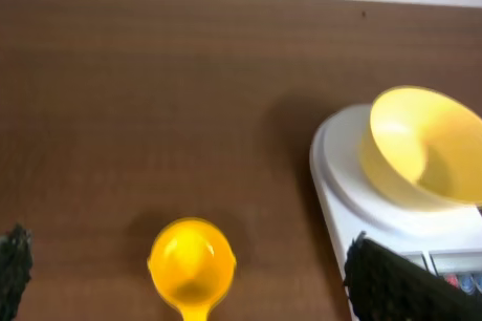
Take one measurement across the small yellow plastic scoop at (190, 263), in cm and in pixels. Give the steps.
True span ≈ 6.8 cm
Edges: (160, 233), (223, 296)
Span in the image = sqrt((223 - 160)^2 + (296 - 233)^2) = 89 px
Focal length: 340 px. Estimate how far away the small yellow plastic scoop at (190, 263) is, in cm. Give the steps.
Depth = focal length * true span / span in the image = 340 * 6.8 / 89 = 26.0 cm
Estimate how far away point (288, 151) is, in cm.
37.4
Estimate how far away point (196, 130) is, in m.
0.38
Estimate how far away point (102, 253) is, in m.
0.29
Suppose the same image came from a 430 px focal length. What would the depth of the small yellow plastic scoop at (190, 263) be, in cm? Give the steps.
Depth = focal length * true span / span in the image = 430 * 6.8 / 89 = 32.9 cm
